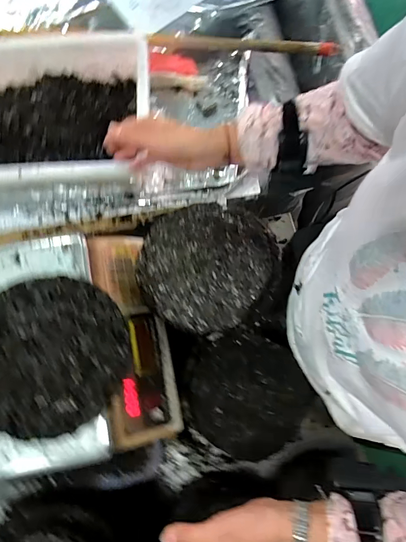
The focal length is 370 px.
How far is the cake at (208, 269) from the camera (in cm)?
58.0
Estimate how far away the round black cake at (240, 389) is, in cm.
65.9
